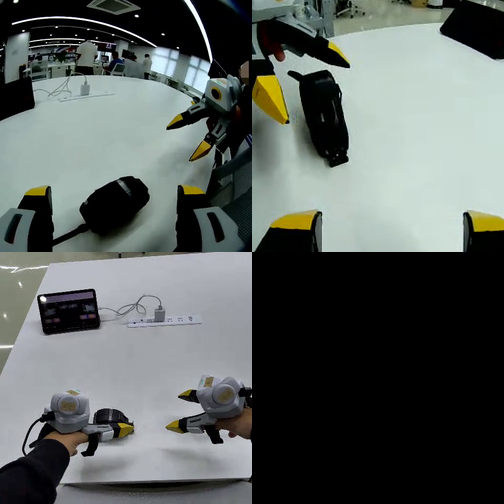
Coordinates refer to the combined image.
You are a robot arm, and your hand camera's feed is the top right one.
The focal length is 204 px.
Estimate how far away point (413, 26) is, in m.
0.644
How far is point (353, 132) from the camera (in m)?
0.272
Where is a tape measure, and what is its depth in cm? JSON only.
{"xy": [323, 113], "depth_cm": 22.1}
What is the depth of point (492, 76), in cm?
39.4
